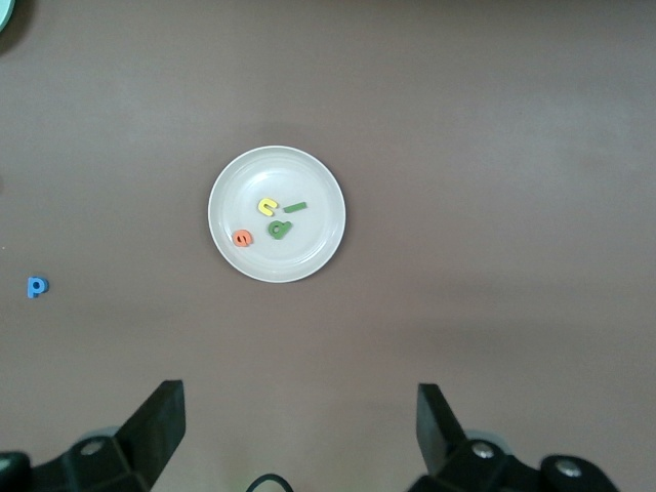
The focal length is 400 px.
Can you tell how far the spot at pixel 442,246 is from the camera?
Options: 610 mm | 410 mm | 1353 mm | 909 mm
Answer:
610 mm
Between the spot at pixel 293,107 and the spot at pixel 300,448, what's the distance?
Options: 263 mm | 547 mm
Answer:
547 mm
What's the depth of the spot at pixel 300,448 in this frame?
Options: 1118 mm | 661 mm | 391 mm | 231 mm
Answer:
661 mm
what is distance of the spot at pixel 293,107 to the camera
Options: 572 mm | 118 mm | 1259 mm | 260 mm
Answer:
572 mm
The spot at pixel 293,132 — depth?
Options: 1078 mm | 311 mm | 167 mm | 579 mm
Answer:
579 mm
